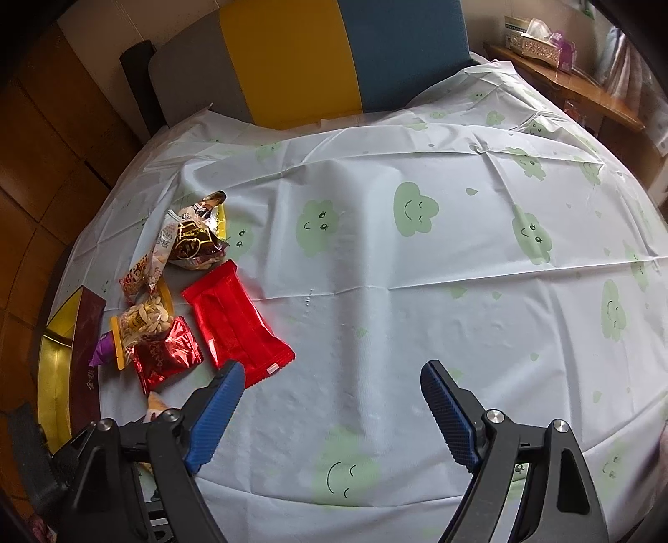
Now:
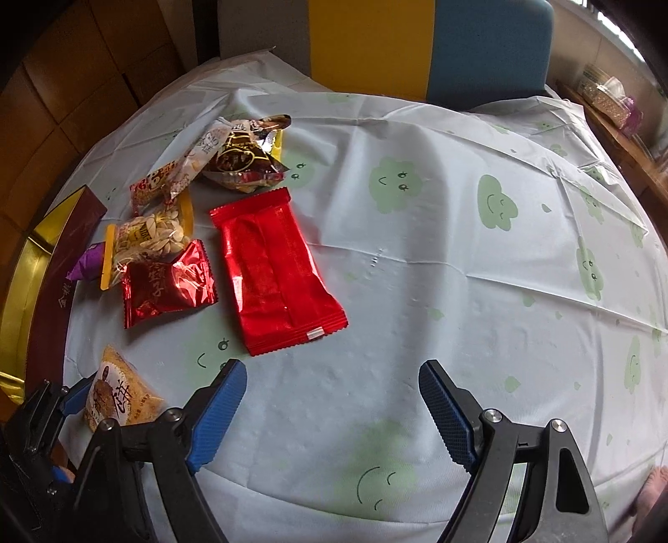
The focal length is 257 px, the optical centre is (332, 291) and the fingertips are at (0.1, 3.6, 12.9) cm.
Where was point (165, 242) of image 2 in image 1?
[156, 324]
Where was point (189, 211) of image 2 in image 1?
[167, 295]
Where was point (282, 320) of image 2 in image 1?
[247, 364]
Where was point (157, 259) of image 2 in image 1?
[154, 338]
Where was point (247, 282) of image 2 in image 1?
[218, 342]
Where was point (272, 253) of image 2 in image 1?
[230, 316]
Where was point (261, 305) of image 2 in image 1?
[230, 357]
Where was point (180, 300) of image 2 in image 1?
[177, 365]
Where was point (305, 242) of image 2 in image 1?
[252, 301]
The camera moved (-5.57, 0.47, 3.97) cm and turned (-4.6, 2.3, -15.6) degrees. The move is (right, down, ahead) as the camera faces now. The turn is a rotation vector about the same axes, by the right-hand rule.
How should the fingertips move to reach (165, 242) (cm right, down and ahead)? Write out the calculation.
Match in image 1: (156, 324)
Lens distortion: too large to triangulate
Depth by eye ~ 16.3 cm
Right of the camera ~ -12.7 cm
Down from the camera ~ -3.7 cm
From the fingertips = (right, down, depth) - fingertips = (-12.7, -3.7, 16.3) - (0.1, 3.6, 12.9) = (-12.8, -7.3, 3.4) cm
Would closing now pinch that exact spot? no
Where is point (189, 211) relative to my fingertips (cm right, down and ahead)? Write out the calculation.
Match in image 1: (167, 295)
Lens distortion: too large to triangulate
Depth by eye ~ 17.8 cm
Right of the camera ~ -11.6 cm
Down from the camera ~ -6.5 cm
From the fingertips = (right, down, depth) - fingertips = (-11.6, -6.5, 17.8) - (0.1, 3.6, 12.9) = (-11.7, -10.1, 4.9) cm
Would closing now pinch that exact spot? no
